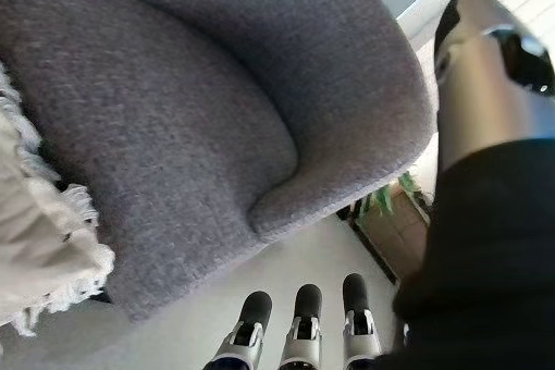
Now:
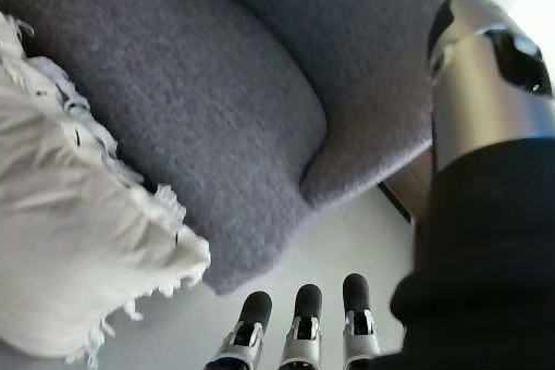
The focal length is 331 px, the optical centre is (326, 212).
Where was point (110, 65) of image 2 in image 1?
[48, 63]
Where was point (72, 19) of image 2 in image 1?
[22, 18]
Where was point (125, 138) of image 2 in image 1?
[49, 134]
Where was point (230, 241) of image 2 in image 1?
[142, 254]
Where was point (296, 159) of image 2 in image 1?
[249, 187]
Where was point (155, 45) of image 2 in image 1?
[107, 55]
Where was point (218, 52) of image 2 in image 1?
[181, 77]
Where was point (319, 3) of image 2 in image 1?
[300, 56]
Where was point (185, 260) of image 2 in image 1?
[71, 263]
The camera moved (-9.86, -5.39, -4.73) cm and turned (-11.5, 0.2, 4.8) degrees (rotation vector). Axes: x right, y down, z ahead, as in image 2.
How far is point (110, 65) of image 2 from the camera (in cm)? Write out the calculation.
In image 1: (48, 63)
Lens distortion: small
Without the rotation = (48, 63) rotated by (11.5, -0.2, -4.8) degrees = (-2, 2)
Parallax in x = -2 − 110 = -112 px
Pixels from centre = -2 − 326 = -328 px
Depth = (focal length × move right − pixels from centre × move ahead) ÷ parallax = (331 × (-9.86) − (-328) × (-4.73)) ÷ (-112) = (-3263.66 − 1551.44) ÷ (-112) = -4815.1 ÷ (-112) = 43.0 cm
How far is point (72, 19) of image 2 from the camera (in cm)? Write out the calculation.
In image 1: (22, 18)
Lens distortion: small
Without the rotation = (22, 18) rotated by (11.5, -0.2, -4.8) degrees = (-46, -53)
Parallax in x = -46 − 72 = -118 px
Pixels from centre = -46 − 326 = -372 px
Depth = (focal length × move right − pixels from centre × move ahead) ÷ parallax = (331 × (-9.86) − (-372) × (-4.73)) ÷ (-118) = (-3263.66 − 1759.56) ÷ (-118) = -5023.22 ÷ (-118) = 42.6 cm
